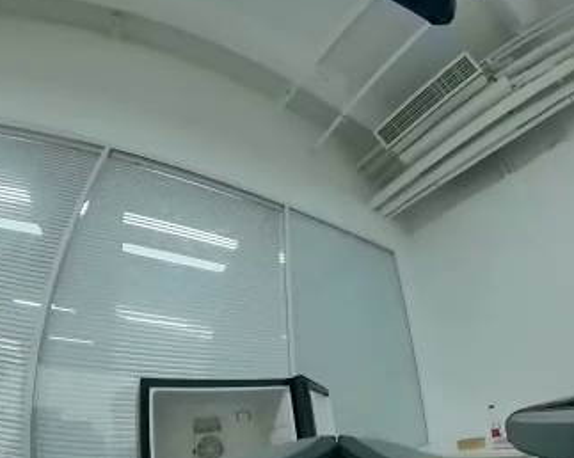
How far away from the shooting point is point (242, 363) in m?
1.157

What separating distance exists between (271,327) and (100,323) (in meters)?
0.795

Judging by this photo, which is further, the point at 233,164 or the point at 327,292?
the point at 233,164

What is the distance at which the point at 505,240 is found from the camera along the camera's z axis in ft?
5.334

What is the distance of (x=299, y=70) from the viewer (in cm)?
222.2

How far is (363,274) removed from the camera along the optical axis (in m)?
1.939

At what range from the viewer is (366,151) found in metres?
2.896

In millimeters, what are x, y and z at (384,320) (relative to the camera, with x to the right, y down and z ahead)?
(707, 650, 1780)

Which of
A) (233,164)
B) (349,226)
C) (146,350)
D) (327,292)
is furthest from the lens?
(349,226)

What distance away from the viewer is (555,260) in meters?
1.258

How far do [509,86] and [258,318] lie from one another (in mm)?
2305

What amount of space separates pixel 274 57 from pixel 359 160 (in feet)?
4.325

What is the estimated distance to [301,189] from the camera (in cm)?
210.4

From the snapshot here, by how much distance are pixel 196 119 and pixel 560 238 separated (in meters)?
2.647

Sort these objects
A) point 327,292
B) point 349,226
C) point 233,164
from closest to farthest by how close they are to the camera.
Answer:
point 327,292 → point 233,164 → point 349,226

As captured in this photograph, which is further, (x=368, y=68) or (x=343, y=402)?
(x=368, y=68)

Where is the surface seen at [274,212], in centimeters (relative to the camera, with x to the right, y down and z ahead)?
(-8.4, -11.4, 184.3)

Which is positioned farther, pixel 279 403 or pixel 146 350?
pixel 146 350

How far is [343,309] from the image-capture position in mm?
1649

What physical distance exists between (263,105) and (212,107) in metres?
0.553

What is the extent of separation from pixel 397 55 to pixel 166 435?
2358 mm

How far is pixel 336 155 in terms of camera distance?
8.775ft

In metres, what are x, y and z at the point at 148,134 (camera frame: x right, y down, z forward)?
(-0.866, -0.620, 1.680)
